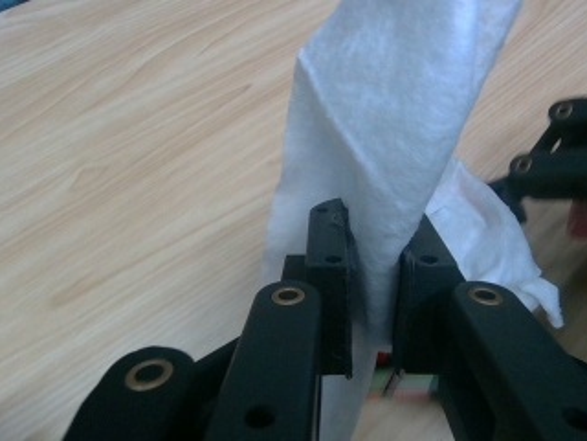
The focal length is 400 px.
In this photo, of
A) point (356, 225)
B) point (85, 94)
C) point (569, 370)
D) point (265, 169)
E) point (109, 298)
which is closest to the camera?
point (569, 370)

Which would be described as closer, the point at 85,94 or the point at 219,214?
the point at 219,214

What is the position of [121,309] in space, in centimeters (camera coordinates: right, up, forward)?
(-7.3, -3.8, 17.6)

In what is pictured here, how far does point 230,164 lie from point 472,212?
0.429ft

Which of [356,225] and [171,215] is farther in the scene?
[171,215]

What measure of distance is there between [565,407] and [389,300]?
4.4 cm

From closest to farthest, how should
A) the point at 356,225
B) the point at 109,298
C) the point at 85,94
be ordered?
the point at 356,225, the point at 109,298, the point at 85,94

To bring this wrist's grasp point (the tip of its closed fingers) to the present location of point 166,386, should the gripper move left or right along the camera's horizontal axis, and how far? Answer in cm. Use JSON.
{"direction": "left", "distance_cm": 3.7}

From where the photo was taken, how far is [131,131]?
23.1 centimetres

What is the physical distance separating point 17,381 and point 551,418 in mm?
190

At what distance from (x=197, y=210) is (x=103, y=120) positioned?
0.300 feet

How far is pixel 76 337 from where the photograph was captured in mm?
173

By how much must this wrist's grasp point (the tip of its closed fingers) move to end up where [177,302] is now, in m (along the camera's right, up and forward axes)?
(-0.069, -0.029, 0.064)

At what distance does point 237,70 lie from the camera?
247 millimetres

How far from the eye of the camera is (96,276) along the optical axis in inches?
7.33

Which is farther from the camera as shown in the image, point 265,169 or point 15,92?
point 15,92

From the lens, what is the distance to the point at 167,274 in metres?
0.182

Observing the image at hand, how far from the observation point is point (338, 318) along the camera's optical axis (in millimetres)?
78

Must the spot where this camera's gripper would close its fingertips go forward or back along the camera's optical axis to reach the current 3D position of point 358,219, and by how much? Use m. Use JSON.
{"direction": "back", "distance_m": 0.024}

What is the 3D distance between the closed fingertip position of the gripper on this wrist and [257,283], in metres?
0.075

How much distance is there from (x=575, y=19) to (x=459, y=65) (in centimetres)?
25.5

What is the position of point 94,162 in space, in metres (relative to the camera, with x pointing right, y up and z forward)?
(-0.107, 0.031, 0.222)

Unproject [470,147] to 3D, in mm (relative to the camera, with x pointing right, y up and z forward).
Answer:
(91, 37, 198)

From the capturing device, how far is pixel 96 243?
0.195 metres

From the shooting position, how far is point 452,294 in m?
0.069

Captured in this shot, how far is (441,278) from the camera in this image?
2.92 inches

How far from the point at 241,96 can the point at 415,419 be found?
7.43 inches
